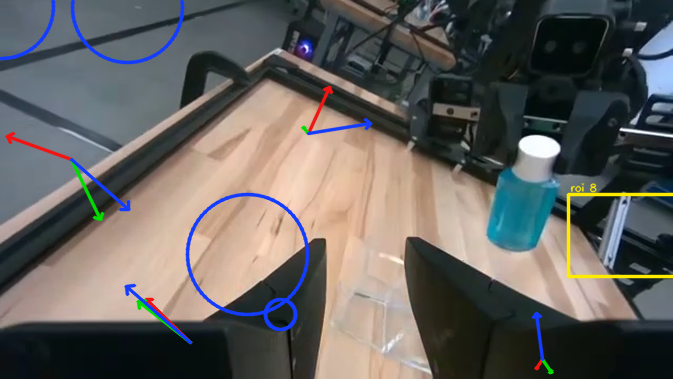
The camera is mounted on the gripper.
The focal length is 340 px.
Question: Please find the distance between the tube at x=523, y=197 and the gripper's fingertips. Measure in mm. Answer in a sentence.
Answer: I estimate 151 millimeters.

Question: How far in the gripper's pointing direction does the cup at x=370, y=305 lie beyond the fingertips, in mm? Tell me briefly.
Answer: 192 millimeters forward.

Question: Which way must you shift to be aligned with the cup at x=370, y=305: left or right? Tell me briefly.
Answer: Right, no doubt.

